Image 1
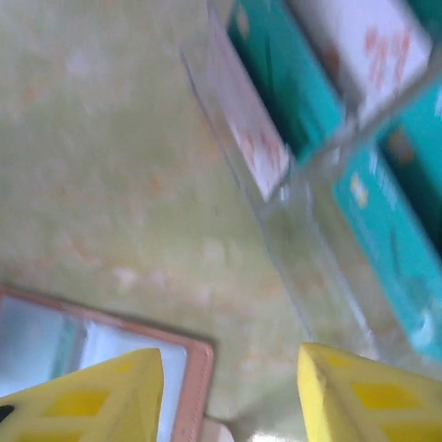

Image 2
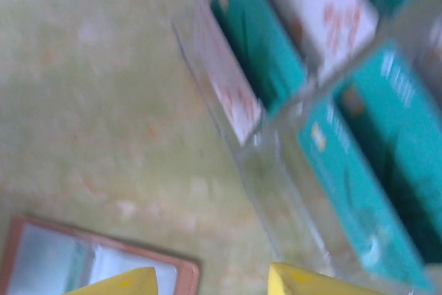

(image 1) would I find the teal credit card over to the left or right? right
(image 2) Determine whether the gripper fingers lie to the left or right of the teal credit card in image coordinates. left
